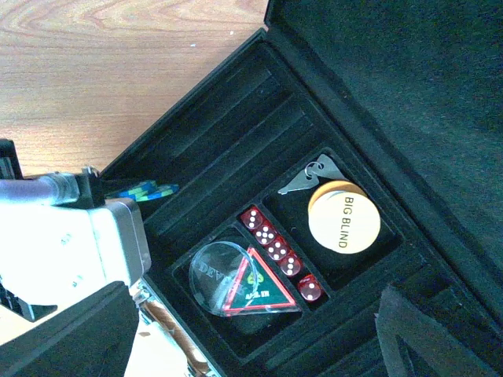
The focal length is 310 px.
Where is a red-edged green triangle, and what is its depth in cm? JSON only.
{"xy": [271, 298], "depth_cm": 26.0}
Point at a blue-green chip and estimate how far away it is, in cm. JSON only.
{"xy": [165, 190], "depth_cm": 24.3}
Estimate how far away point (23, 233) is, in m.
0.14
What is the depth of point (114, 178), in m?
0.26
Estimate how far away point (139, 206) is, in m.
0.27
